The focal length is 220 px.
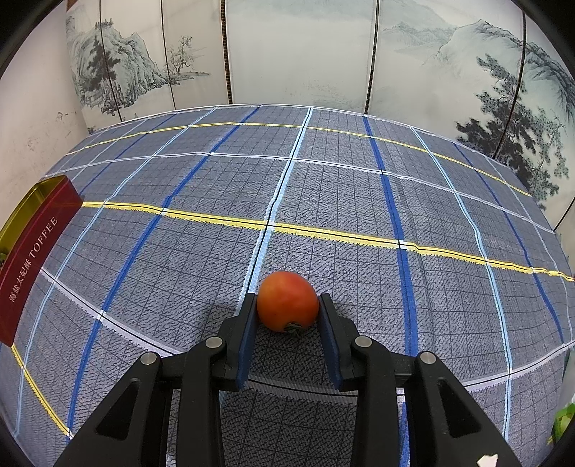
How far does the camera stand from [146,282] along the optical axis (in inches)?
5.33

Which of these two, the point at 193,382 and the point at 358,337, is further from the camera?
the point at 358,337

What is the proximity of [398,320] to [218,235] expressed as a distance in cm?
14.0

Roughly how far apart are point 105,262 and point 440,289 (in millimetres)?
270

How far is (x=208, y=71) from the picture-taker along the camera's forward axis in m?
0.638

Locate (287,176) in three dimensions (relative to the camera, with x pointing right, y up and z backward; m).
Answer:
(0.002, 0.067, -0.213)

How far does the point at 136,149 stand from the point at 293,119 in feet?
0.904

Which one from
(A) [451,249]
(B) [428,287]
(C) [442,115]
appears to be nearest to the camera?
(B) [428,287]

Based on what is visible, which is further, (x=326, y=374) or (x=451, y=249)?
(x=451, y=249)

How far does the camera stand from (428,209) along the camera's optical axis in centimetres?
18.6

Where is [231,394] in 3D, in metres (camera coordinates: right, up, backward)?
(-0.028, -0.078, -0.094)

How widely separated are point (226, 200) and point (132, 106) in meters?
1.398

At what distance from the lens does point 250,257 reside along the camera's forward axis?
0.151 meters

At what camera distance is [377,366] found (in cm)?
6.1

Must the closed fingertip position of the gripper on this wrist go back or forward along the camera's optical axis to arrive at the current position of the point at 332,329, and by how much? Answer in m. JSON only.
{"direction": "back", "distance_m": 0.044}

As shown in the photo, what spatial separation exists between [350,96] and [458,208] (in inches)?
24.05

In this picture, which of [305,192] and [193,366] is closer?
[193,366]

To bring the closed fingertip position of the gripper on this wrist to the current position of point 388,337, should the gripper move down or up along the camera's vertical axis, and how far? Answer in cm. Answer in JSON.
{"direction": "down", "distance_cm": 1.9}

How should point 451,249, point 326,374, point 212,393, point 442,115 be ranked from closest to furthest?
point 212,393
point 326,374
point 451,249
point 442,115

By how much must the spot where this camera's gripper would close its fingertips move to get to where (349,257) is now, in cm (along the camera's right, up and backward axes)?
(4.3, 2.7, -2.1)

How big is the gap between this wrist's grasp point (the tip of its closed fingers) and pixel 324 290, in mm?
25

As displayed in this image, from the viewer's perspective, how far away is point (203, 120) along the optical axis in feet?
1.144

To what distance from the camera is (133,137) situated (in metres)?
0.340

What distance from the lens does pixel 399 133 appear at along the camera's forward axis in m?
0.316

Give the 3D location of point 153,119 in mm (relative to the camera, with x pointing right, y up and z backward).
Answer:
(-327, 309, -409)

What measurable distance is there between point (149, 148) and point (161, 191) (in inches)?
6.15

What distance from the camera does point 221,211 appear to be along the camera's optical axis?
181 millimetres
